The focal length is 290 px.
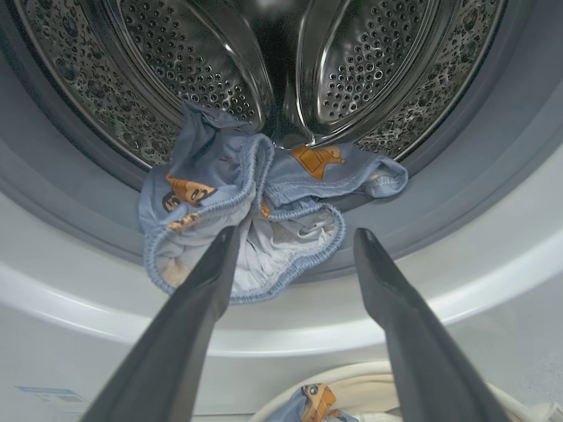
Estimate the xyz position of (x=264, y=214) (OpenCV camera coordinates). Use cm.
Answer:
(-1.3, 0.3, 22.0)

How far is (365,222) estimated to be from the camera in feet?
0.691

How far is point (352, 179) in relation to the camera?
0.225 m

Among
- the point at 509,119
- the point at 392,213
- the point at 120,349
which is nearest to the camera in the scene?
the point at 509,119

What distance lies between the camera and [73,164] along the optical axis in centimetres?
19.1

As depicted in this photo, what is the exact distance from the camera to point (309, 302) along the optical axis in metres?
0.250

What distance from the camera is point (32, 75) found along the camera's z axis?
0.181 metres

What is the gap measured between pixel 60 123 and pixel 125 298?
0.446 feet

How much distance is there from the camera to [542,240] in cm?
18.7

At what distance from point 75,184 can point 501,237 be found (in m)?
0.283

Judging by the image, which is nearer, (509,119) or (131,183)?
(509,119)

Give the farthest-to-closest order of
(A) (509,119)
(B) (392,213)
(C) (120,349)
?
(C) (120,349) → (B) (392,213) → (A) (509,119)

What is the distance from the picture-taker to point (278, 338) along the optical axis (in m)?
0.274

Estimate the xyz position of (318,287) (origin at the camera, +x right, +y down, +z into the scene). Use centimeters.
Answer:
(3.0, 6.3, 23.7)

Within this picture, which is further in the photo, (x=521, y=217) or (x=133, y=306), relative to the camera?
(x=133, y=306)

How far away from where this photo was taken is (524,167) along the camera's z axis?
5.88 inches

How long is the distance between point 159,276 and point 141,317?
89 mm

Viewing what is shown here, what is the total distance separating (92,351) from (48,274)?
0.095m

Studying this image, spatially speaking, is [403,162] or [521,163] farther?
[403,162]

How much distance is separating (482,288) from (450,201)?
99mm

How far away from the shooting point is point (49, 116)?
18.7 centimetres

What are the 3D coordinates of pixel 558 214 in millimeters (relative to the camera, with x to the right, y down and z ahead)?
(182, 2, 173)

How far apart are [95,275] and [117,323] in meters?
0.053
